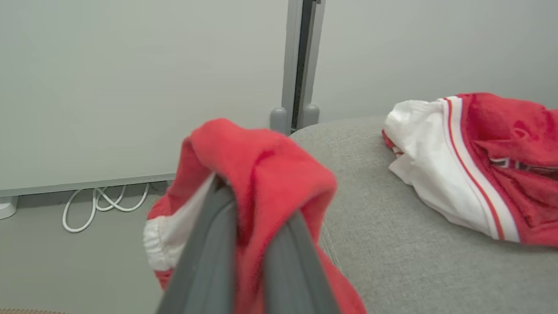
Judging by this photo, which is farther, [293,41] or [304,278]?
[293,41]

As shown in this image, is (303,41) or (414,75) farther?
(414,75)

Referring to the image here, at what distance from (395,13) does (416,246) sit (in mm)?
528

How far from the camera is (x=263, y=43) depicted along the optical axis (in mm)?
582

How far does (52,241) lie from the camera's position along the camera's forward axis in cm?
62.8

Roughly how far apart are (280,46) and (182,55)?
0.647ft

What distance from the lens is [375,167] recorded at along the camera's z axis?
333 mm

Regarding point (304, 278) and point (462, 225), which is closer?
point (304, 278)

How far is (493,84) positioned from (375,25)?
389mm

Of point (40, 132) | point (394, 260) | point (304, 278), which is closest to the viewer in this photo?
point (304, 278)

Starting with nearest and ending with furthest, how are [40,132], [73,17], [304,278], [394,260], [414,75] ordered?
[304,278]
[394,260]
[73,17]
[40,132]
[414,75]

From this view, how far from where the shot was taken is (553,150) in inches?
8.94

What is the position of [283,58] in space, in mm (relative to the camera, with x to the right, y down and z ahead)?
(8, -206, 610)

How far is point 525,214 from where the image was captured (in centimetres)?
22.6

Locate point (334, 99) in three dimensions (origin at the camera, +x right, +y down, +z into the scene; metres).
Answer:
(0.128, -0.136, 0.702)

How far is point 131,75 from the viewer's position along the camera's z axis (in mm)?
552

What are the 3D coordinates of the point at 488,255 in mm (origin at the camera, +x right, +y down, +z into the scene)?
(157, 74, 242)

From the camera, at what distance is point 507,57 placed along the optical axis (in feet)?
2.43

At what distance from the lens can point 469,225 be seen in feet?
0.84

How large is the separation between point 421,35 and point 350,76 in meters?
0.17

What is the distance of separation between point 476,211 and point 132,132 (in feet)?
2.01

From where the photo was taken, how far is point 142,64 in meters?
0.54

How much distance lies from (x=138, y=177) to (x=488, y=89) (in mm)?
904
